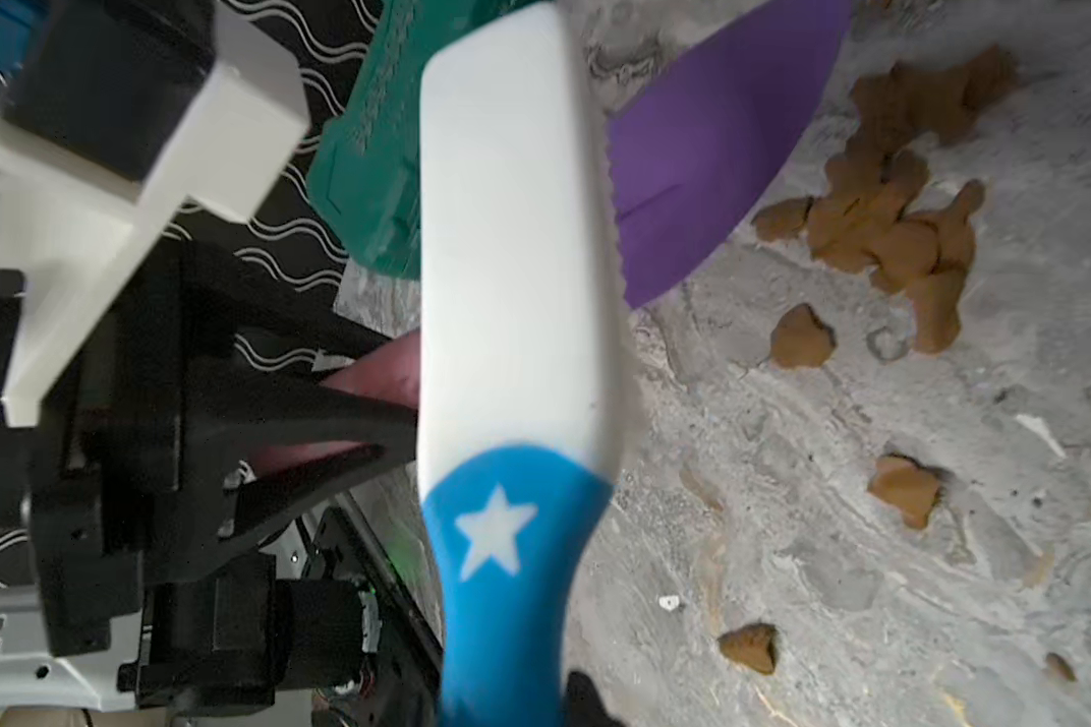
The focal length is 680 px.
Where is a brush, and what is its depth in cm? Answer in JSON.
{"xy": [519, 245], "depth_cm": 11.2}
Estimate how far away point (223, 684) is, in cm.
38.1
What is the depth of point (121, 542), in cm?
15.3
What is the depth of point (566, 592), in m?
0.088
